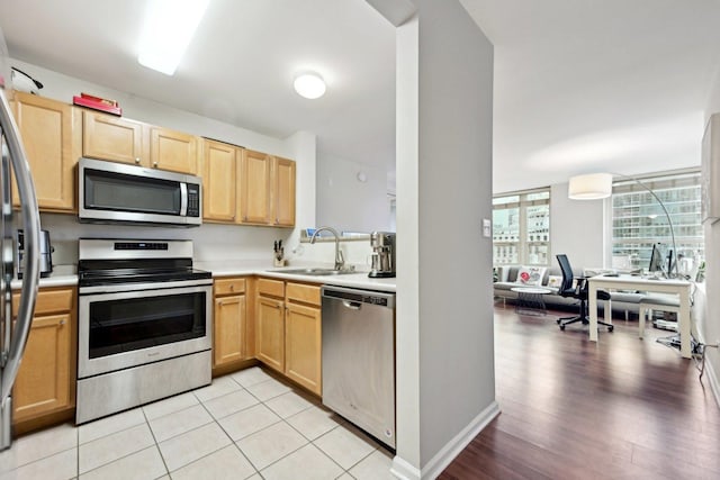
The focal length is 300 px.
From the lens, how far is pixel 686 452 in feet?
5.08

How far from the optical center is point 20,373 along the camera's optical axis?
165 centimetres

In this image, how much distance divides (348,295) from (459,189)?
847 millimetres

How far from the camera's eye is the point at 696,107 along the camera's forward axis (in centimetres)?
284

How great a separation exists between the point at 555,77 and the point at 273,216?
281 centimetres

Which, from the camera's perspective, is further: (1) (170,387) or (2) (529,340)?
(2) (529,340)

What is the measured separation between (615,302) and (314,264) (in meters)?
4.62

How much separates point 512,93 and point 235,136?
2.78 metres

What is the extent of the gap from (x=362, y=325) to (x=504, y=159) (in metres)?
4.01

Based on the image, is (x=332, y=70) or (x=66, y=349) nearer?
(x=66, y=349)

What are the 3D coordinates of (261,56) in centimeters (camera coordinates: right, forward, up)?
(-70, 214, 130)

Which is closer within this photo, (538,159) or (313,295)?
(313,295)

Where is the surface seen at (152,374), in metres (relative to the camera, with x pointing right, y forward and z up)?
(-1.40, 2.04, -0.91)

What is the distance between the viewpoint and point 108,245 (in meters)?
2.34

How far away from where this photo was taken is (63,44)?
2.00 metres

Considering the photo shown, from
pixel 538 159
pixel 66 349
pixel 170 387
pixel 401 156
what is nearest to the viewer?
pixel 401 156

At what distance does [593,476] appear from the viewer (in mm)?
1379

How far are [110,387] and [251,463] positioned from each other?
1.12 meters

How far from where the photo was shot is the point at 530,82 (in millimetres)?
2475

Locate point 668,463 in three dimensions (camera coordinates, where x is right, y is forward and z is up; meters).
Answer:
(1.50, 1.47, -1.09)

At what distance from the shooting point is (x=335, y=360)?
70.2 inches

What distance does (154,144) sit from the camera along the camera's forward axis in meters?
2.45

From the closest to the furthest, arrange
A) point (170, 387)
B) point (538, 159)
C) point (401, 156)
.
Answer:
point (401, 156) → point (170, 387) → point (538, 159)
